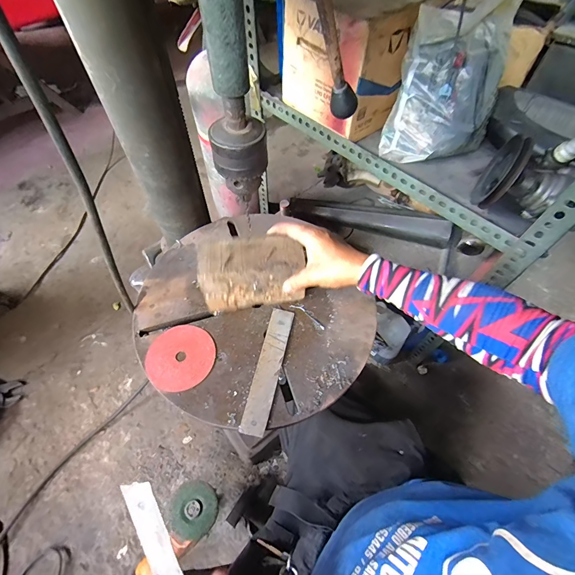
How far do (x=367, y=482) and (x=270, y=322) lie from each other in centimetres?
28.7

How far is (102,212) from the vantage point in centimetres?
117.2

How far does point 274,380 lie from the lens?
0.470m

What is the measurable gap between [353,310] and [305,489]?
308mm

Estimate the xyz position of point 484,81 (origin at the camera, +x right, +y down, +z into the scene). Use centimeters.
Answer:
(30.9, -32.1, 50.7)

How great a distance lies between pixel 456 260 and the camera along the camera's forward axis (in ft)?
3.607

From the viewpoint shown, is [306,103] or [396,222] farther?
[396,222]

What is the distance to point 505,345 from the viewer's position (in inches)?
13.60

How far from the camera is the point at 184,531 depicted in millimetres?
617

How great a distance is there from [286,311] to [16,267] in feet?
3.501

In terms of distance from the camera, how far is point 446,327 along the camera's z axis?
0.384m

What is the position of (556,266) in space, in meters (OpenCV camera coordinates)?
(0.931, -0.073, 1.125)

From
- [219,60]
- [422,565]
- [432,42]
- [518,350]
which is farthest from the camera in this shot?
[432,42]

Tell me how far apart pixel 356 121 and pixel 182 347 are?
494mm

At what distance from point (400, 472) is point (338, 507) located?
0.106 m

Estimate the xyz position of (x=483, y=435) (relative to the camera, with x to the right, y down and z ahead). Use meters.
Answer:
(0.490, 0.371, 0.812)

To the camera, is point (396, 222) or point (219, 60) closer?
point (219, 60)

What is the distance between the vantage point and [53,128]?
26.5cm

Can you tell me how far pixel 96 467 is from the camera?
767 mm

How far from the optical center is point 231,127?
286 mm

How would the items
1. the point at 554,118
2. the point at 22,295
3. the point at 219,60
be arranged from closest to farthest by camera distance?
the point at 219,60 → the point at 554,118 → the point at 22,295

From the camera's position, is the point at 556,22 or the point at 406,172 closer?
the point at 406,172

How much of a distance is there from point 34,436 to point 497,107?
1240mm
